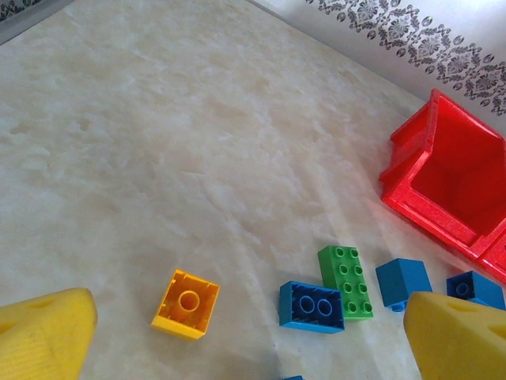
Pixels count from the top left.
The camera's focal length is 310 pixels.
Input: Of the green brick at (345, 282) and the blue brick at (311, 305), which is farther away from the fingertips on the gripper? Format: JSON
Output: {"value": "green brick"}
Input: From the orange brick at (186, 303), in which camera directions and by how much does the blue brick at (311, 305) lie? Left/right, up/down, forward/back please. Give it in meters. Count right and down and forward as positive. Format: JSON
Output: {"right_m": 0.089, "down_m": 0.018, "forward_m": 0.045}
